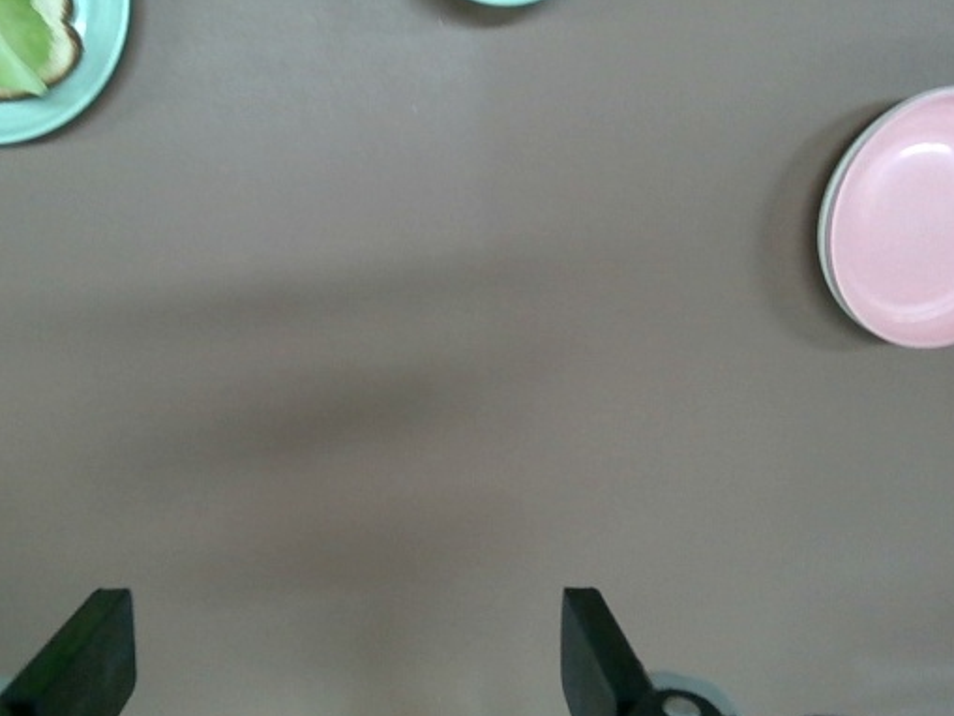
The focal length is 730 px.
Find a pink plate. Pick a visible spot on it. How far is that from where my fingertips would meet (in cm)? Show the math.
Where the fingertips would meet: at (350, 605), depth ~ 16.4 cm
Pink plate: at (904, 223), depth ~ 57.3 cm
Forward = object depth - fingertip depth = 57.3 - 16.4 = 40.9 cm
Right of the fingertips ~ 41.5 cm
Down from the fingertips ~ -14.7 cm
Straight-line distance = sqrt(forward**2 + right**2 + down**2) = sqrt(40.9**2 + 41.5**2 + (-14.7)**2) = 60.1 cm
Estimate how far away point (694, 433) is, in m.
0.61
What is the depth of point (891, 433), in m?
0.63
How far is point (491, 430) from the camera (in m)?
0.59
